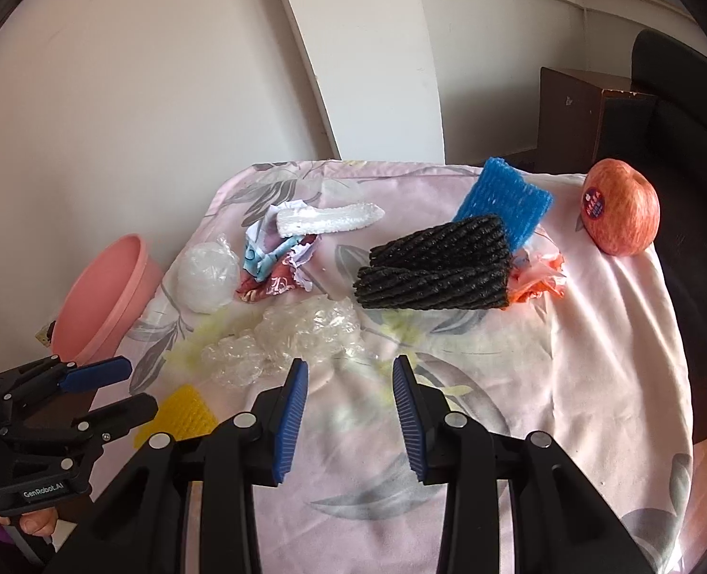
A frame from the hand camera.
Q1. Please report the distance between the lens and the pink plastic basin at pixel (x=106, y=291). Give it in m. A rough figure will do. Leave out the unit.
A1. 0.36

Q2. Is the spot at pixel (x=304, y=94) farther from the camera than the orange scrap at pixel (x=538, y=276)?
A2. yes

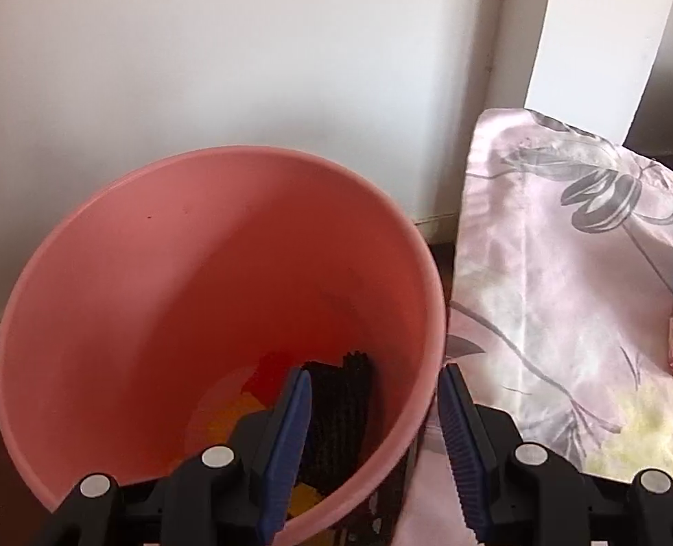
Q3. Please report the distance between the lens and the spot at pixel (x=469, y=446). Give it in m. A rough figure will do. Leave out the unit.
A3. 0.08

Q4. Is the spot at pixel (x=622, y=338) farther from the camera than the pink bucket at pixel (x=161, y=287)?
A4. no

